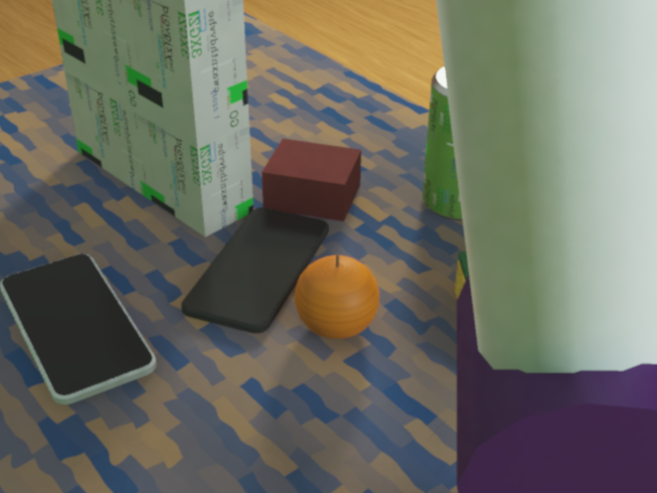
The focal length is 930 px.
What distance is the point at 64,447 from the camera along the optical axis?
1.970 ft

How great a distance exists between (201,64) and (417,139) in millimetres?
289

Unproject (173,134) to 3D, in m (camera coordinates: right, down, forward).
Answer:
(-0.125, -0.090, 0.751)

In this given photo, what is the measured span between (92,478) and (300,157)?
34.6 centimetres

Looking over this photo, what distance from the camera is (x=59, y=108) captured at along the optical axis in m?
0.96

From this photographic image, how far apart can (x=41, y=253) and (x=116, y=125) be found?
13.2 cm

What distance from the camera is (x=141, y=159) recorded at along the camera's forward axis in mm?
808

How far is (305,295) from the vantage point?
2.158 feet

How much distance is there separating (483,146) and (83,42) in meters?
0.58

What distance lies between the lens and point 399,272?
74.8 centimetres

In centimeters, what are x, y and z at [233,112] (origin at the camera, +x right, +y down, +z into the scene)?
(-7.6, -10.7, 74.4)

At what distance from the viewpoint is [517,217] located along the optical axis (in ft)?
0.98

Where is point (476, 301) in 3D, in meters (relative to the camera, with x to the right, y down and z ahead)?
(0.056, 0.021, 0.350)

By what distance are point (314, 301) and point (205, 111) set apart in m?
0.18

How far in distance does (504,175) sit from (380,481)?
33.5 cm

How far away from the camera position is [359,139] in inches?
36.14

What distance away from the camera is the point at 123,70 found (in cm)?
76.5

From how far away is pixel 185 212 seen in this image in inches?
31.14
